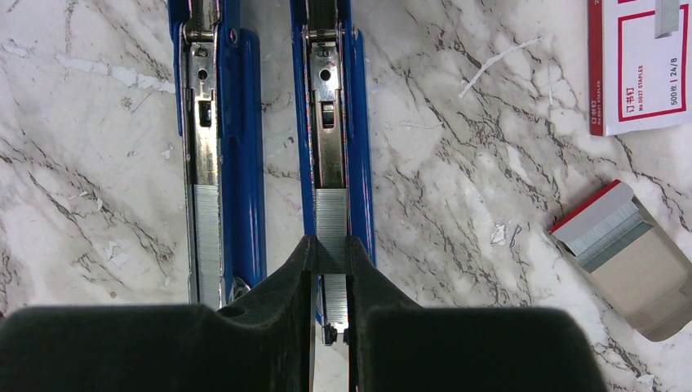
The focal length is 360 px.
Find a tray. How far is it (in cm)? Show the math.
Position in the image: (627, 253)
Endpoints: (599, 292), (667, 234)
Span in pixels = √((667 - 599)² + (292 - 234)²) = 89 px
Physical span ≈ 4.2 cm
Depth = focal length · physical span / span in pixels = 360 · 4.2 / 89 = 17.0 cm
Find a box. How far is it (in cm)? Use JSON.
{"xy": [645, 65], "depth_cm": 14.7}
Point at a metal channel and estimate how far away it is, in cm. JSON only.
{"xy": [326, 123], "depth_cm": 14.7}
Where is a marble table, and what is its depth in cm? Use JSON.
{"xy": [458, 163], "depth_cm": 17.2}
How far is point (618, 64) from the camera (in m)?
0.148
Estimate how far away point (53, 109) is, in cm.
17.8
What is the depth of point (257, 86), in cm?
16.6
